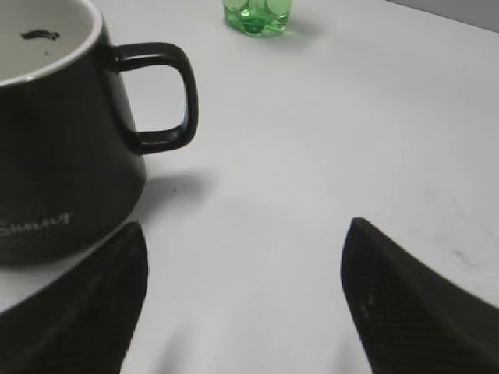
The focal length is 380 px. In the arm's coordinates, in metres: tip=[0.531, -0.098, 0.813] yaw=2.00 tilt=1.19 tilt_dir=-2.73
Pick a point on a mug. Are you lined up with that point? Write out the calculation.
Mug: pixel (54, 156)
Where the gripper would land if it went straight down: (239, 324)
Offset right in the picture ≈ -0.067 m
Offset up in the picture ≈ 0.032 m
Picture right, in the arm's axes = (cos(yaw), sin(yaw)) = (cos(2.00), sin(2.00)) = (-0.416, 0.909)
Picture up, in the arm's axes = (-sin(yaw), cos(yaw)) = (-0.909, -0.416)
Move = offset right × picture right + offset up × picture up = -0.067 × (-0.416, 0.909) + 0.032 × (-0.909, -0.416) = (-0.001, -0.074) m
New position = tip + move = (0.531, -0.098) + (-0.001, -0.074) = (0.530, -0.172) m
Distance to move = √((-0.001)² + (-0.074)²) = 0.074 m
Lined up (within 0.02 m)? 0.074 ≥ 0.02, so no
